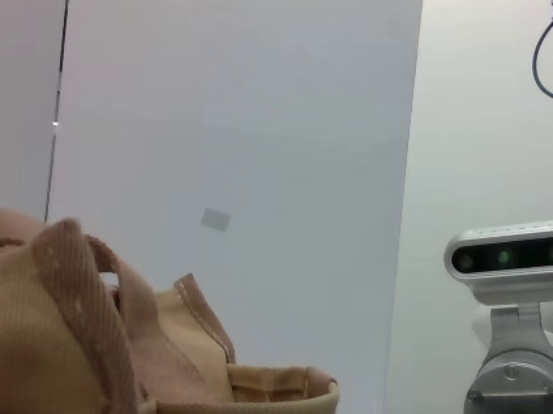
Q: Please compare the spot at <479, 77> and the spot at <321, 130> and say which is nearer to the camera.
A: the spot at <321, 130>
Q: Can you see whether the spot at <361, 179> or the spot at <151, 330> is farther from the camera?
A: the spot at <361, 179>
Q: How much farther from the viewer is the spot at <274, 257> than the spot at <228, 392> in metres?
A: 0.524 m
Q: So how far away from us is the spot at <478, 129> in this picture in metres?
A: 2.086 m
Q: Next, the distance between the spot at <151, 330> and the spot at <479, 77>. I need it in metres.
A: 1.865 m
